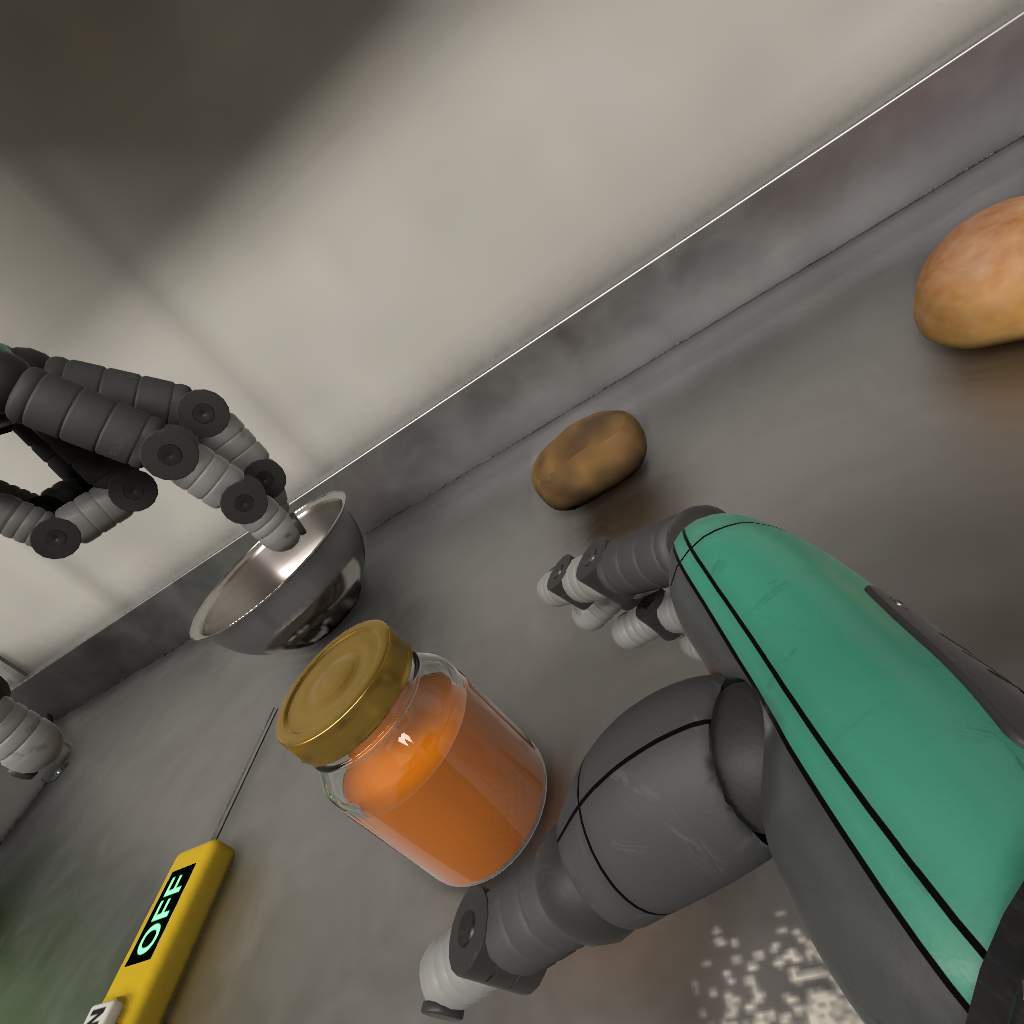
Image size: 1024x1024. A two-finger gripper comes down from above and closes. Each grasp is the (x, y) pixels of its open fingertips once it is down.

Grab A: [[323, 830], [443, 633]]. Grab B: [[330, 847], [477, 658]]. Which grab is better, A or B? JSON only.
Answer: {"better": "A", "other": "slips"}

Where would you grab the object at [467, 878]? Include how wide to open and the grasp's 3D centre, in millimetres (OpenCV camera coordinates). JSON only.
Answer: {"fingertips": [[307, 821], [454, 637]], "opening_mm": 90, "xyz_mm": [-52, 87, 247]}

